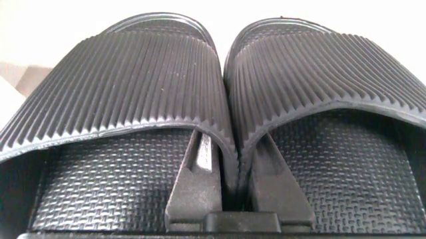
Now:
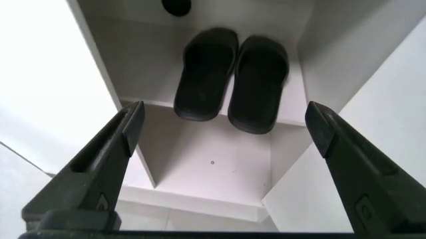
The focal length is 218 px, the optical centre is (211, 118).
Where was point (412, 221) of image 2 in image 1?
on the gripper
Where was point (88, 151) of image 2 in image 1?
on the gripper
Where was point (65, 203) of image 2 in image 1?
on the gripper
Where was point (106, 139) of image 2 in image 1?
on the gripper
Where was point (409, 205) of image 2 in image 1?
on the gripper
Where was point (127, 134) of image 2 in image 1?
on the gripper
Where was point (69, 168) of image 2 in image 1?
on the gripper
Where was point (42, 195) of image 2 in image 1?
on the gripper
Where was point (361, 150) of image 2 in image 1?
on the gripper
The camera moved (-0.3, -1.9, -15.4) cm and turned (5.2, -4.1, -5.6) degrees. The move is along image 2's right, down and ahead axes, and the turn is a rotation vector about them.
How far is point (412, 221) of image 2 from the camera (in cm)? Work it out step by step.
Match in image 1: it moves with the camera, so can't triangulate
Depth by eye ≈ 6.0 cm
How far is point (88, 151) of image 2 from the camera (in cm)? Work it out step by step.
Match in image 1: it moves with the camera, so can't triangulate
Depth by eye ≈ 8.1 cm
